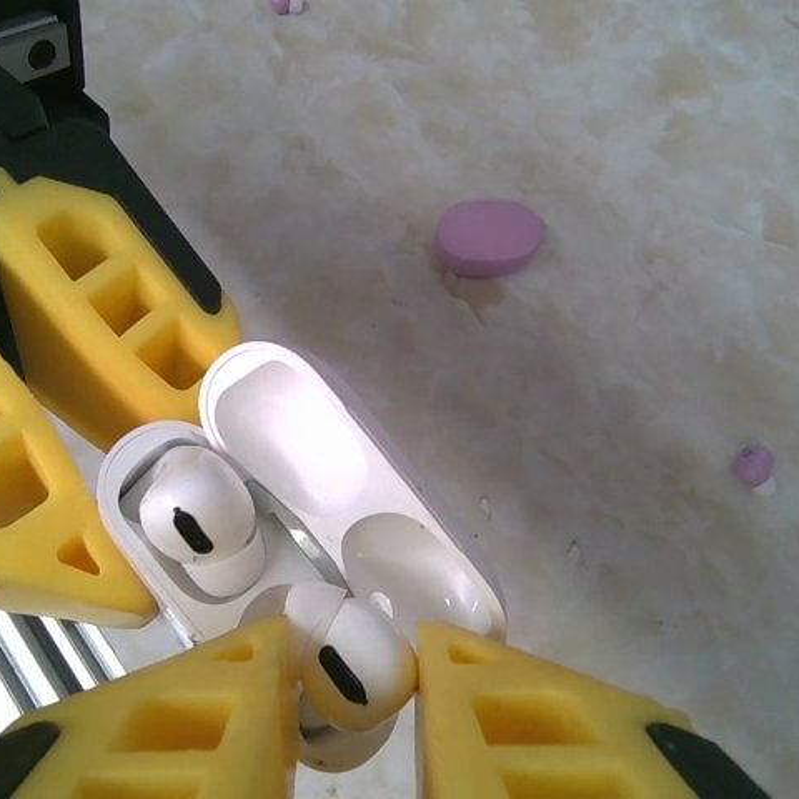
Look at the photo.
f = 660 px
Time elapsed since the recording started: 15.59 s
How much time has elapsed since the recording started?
15.59 s
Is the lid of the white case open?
Yes, it's open.
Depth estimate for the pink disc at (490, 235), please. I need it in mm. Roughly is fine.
371
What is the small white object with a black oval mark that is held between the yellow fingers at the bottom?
It is a white wireless earbud.
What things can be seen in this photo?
White earbuds, an open white case, a pink oval case, small purple earbuds, yellow gripper fingers
